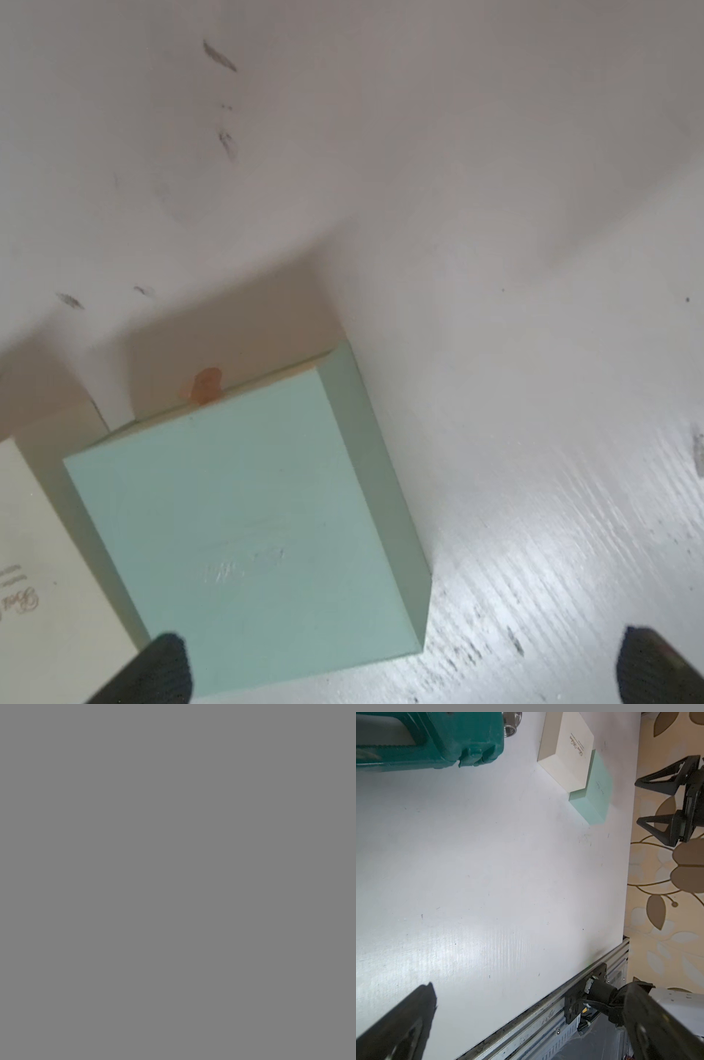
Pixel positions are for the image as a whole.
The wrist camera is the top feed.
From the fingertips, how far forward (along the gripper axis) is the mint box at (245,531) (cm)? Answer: Around 5.4 centimetres to go.
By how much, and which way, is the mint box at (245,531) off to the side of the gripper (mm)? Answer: 45 millimetres left, approximately.
